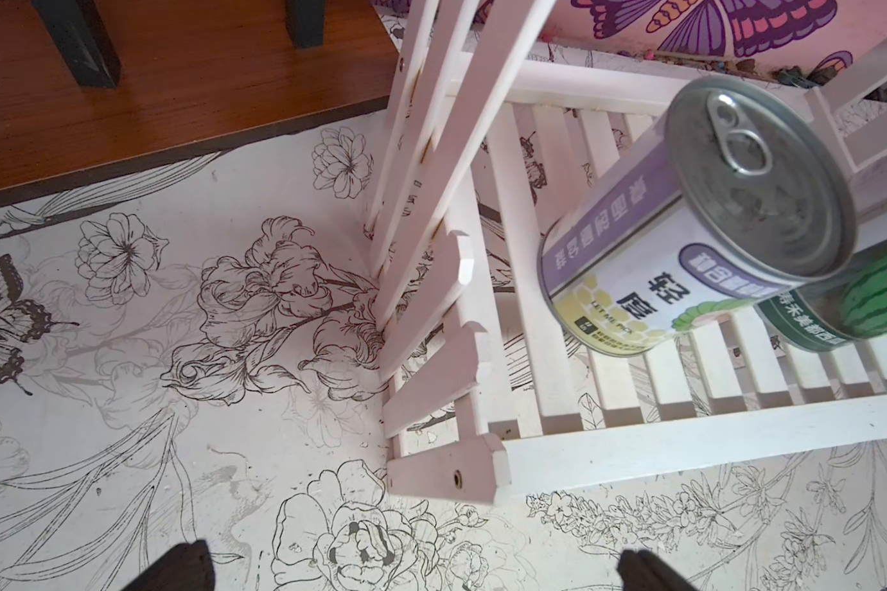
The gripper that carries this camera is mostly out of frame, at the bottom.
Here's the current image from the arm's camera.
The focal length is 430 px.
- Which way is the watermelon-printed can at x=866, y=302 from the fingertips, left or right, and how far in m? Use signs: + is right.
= 0.205
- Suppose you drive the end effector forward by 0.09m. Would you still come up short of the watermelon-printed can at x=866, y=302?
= Yes.
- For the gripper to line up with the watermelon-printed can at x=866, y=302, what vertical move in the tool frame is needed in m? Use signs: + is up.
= 0.008
